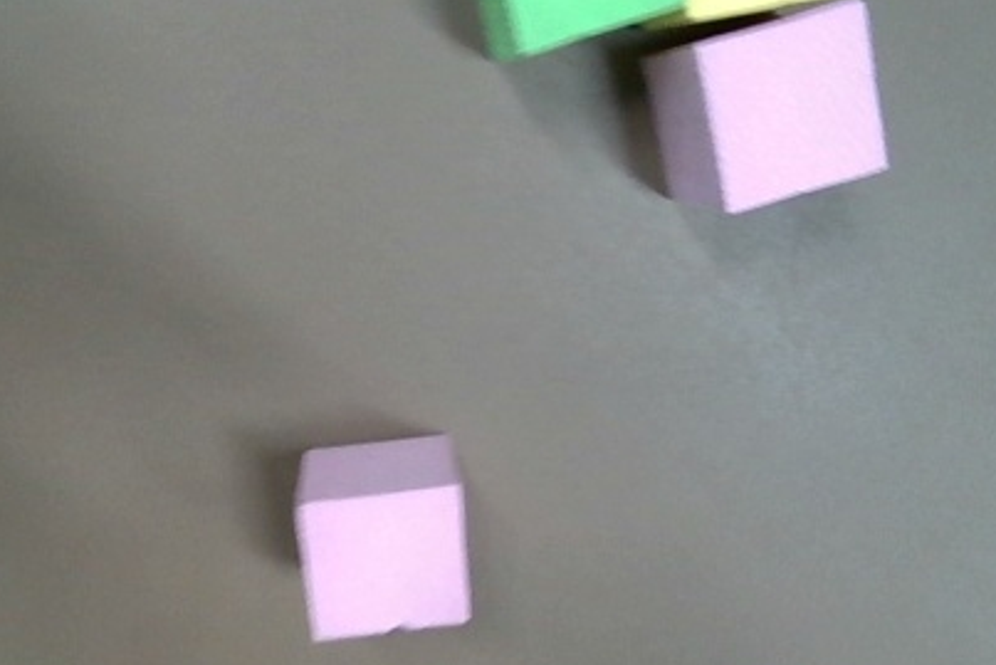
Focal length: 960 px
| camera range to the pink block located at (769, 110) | 330 millimetres |
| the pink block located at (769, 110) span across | 78 millimetres |
